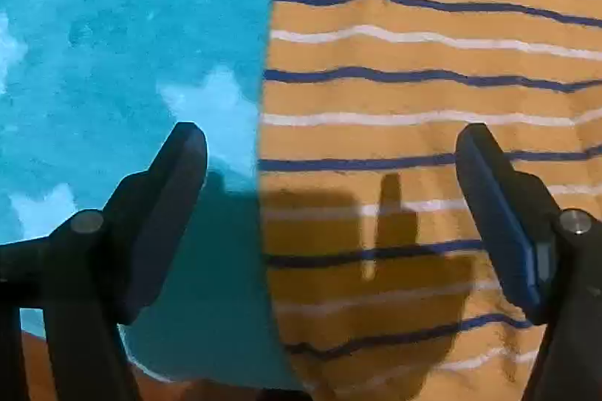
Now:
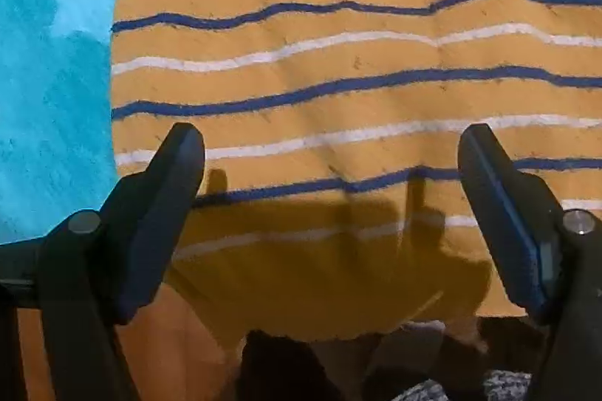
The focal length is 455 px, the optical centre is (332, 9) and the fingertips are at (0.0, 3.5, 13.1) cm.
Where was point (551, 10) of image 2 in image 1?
out of view
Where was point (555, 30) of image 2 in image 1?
out of view
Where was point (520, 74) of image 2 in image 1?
out of view
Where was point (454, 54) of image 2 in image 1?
out of view
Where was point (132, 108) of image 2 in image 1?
[292, 261]
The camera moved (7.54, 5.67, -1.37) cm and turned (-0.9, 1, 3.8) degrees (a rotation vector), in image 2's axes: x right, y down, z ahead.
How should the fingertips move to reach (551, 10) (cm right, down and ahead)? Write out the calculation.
In image 1: out of view, so can't triangulate
Estimated depth ≈ 19.2 cm
Right of the camera ≈ 10.1 cm
Down from the camera ≈ 0.1 cm
Offset = (right, down, depth) - fingertips = (10.1, 0.1, 19.2) - (0.0, 3.5, 13.1) = (10.1, -3.4, 6.1) cm
Would closing now pinch that exact spot? no
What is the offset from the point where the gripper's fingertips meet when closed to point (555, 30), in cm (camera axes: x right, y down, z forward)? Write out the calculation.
In image 1: out of view, so can't triangulate
Estimated depth ≈ 18.8 cm
Right of the camera ≈ 10.1 cm
Down from the camera ≈ 1.0 cm
Offset = (right, down, depth) - fingertips = (10.1, 1.0, 18.8) - (0.0, 3.5, 13.1) = (10.1, -2.5, 5.7) cm
Would closing now pinch that exact spot? no
